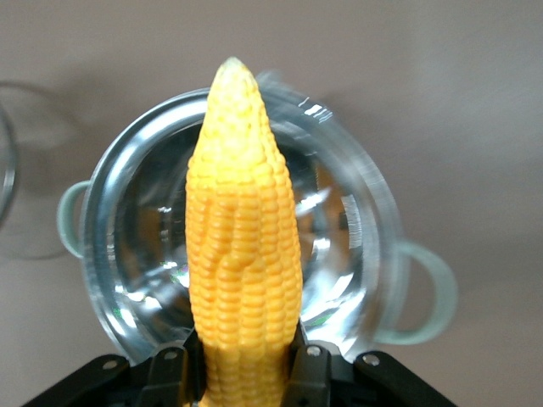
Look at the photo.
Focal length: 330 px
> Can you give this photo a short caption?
Yellow corn cob held above a metal pot
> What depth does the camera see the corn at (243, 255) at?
11.0 centimetres
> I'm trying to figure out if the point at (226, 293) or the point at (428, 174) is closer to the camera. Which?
the point at (226, 293)
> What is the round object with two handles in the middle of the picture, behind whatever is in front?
A shiny metal pot or colander
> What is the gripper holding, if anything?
An ear of corn
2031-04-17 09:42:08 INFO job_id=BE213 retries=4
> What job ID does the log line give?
The job ID in the log line is BE213.
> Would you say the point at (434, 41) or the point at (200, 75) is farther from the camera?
the point at (200, 75)
